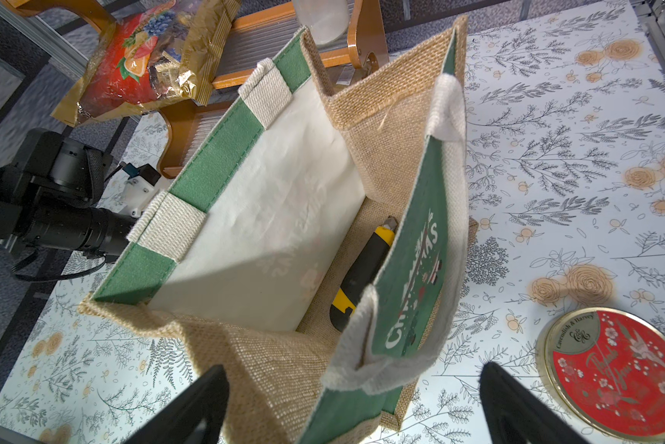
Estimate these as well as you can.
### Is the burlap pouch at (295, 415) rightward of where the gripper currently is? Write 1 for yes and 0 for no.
0

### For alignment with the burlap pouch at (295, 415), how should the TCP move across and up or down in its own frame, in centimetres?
Left 2.9 cm; down 5.0 cm

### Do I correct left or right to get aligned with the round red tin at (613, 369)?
Right

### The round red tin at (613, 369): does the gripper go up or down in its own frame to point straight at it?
Down

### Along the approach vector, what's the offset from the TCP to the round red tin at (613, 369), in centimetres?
About 9.1 cm

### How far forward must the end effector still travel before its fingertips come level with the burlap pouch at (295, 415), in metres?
About 0.016 m

